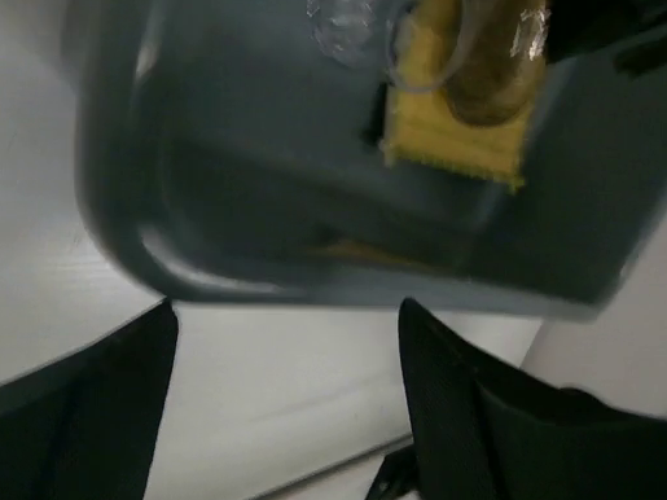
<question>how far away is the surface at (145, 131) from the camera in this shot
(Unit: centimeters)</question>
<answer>It's 10.8 cm away.</answer>
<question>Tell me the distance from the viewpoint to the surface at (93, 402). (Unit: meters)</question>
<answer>Looks like 0.086 m.</answer>
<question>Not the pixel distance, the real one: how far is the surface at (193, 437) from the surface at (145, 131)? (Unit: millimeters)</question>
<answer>Roughly 339 mm in a straight line.</answer>
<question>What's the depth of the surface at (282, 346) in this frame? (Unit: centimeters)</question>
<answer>41.5 cm or so.</answer>
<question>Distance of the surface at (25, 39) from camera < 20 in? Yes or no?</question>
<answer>Yes</answer>
